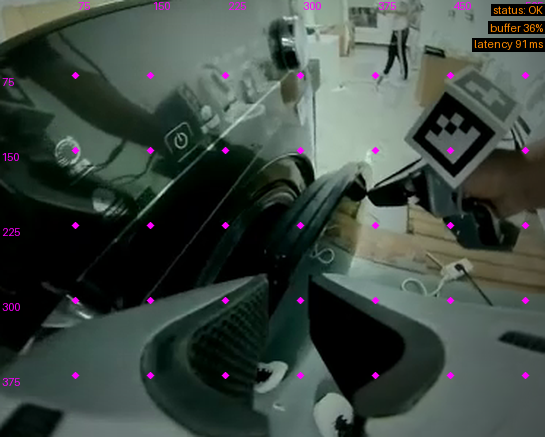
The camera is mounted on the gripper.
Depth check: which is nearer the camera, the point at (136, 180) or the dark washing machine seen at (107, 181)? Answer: Closer: the dark washing machine seen at (107, 181)
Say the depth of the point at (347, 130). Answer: Maybe 75.2 inches.
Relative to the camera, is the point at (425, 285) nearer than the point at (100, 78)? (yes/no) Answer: No.
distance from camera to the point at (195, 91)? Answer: Its depth is about 4.8 inches.
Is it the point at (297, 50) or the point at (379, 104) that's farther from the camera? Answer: The point at (379, 104).
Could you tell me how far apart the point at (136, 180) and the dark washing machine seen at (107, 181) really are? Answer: My estimate is 0.9 inches.
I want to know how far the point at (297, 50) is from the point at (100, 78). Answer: 8.0 inches or so.
